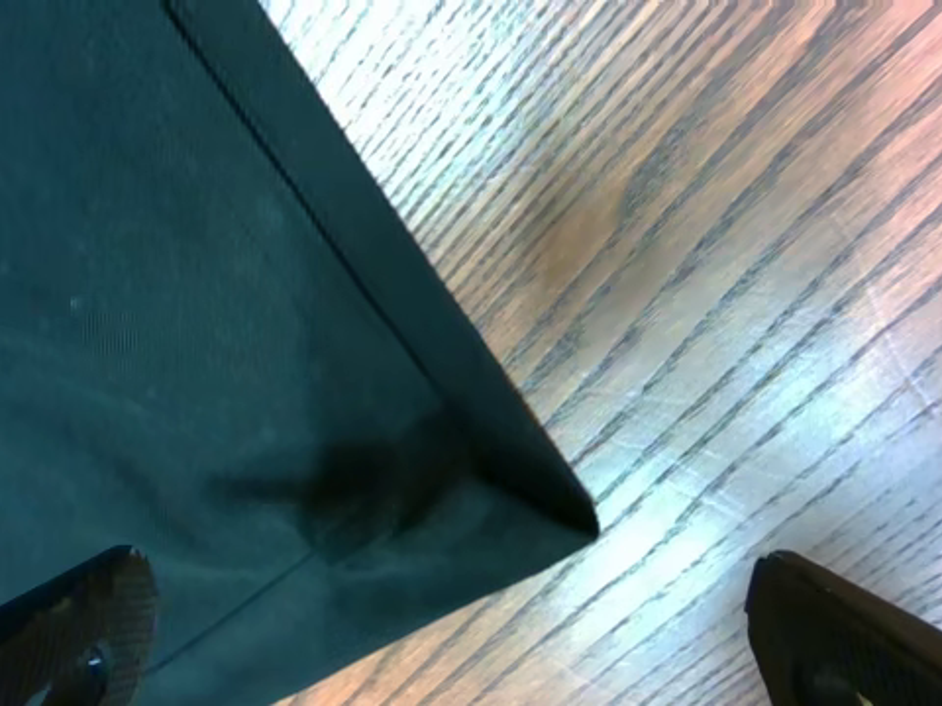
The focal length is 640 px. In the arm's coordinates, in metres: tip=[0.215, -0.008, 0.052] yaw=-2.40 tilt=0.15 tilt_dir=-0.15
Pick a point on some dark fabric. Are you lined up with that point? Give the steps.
Dark fabric: at (173, 371)
Spot straight below the gripper: (474, 414)
Offset right in the picture ≈ -0.076 m
Offset up in the picture ≈ 0.007 m
Picture right, in the arm's axes = (cos(yaw), sin(yaw)) = (cos(-2.40), sin(-2.40)) = (-0.737, -0.675)
Picture up, in the arm's axes = (-sin(yaw), cos(yaw)) = (0.675, -0.737)
Move = offset right × picture right + offset up × picture up = -0.076 × (-0.737, -0.675) + 0.007 × (0.675, -0.737) = (0.061, 0.046) m
Target = tip + move = (0.215, -0.008) + (0.061, 0.046) = (0.276, 0.038) m
Length of the move = √(0.061² + 0.046²) = 0.076 m
Lined up (within 0.02 m)? 0.076 ≥ 0.02, so no
